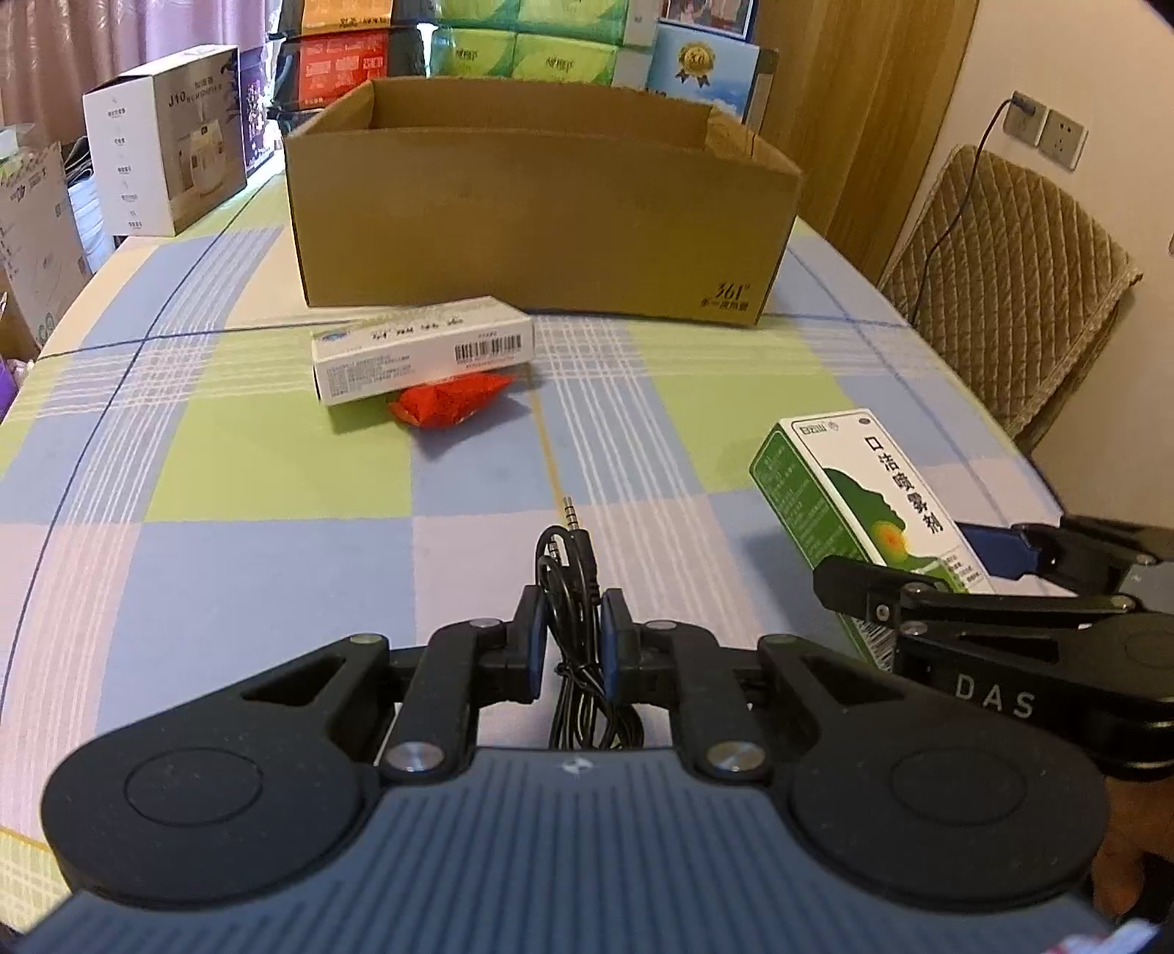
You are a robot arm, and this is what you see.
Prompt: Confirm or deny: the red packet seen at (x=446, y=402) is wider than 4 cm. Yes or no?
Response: No

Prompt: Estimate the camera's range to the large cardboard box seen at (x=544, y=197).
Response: It's about 30.6 cm away.

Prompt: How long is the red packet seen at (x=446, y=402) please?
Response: It's 5.6 cm long.

